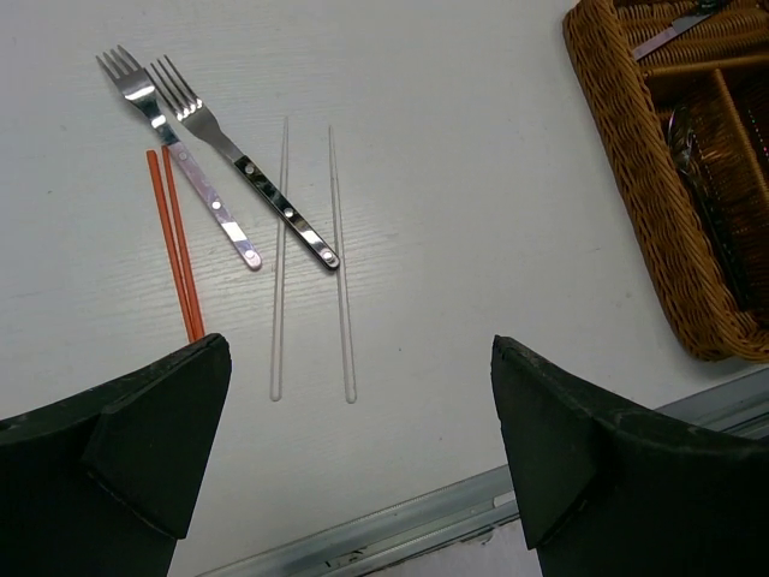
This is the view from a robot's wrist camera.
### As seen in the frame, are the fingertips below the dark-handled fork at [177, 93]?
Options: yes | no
yes

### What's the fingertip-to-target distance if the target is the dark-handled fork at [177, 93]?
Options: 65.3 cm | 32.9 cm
32.9 cm

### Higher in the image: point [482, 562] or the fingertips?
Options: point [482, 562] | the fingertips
the fingertips

